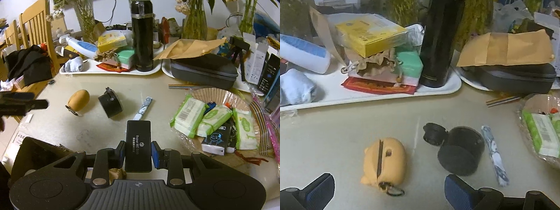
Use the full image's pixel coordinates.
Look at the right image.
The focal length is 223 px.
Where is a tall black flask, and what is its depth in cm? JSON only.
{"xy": [444, 30], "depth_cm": 36.2}
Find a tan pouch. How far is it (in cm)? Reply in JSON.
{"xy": [384, 162], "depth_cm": 25.7}
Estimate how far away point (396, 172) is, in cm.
25.1
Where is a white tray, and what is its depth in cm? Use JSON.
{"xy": [332, 101], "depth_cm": 36.3}
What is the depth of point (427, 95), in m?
0.427
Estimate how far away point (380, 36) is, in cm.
36.1
